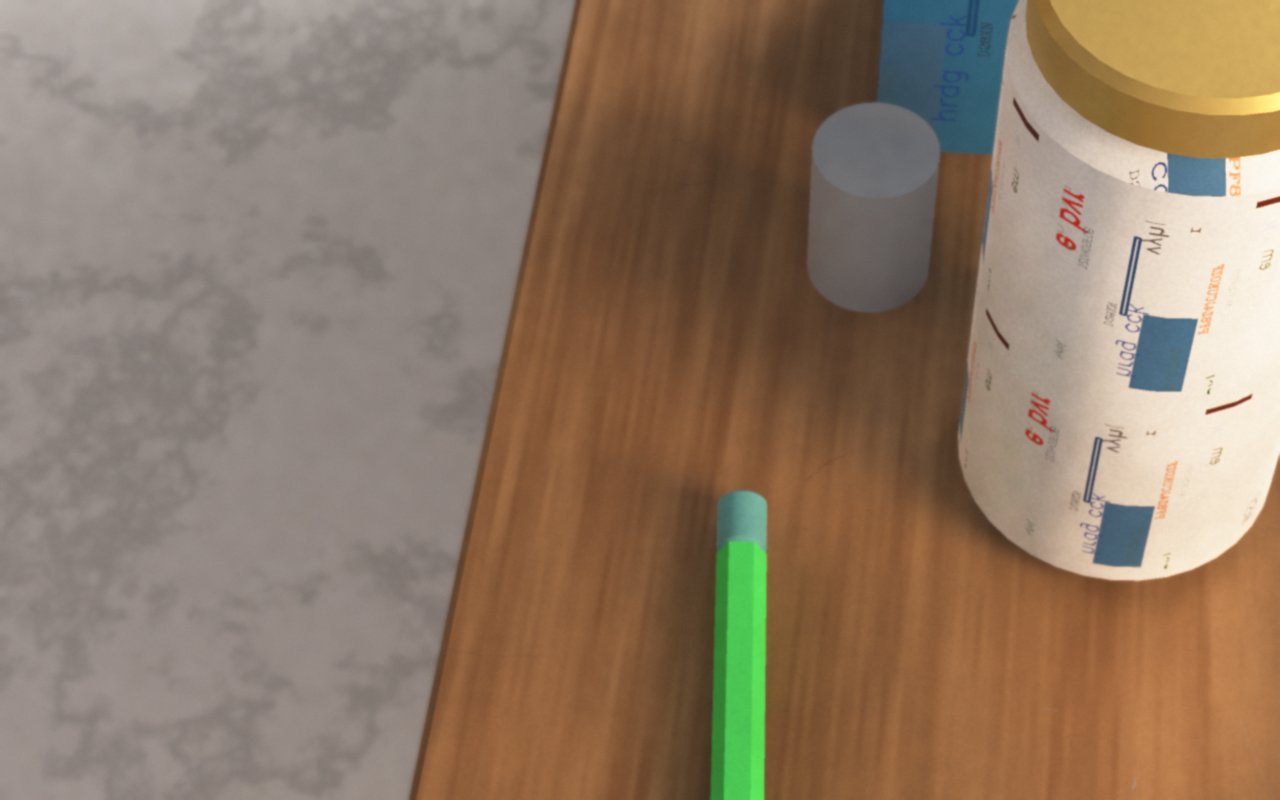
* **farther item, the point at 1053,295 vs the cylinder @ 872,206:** the cylinder @ 872,206
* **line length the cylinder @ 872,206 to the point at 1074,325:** 92 mm
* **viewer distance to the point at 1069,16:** 474 mm
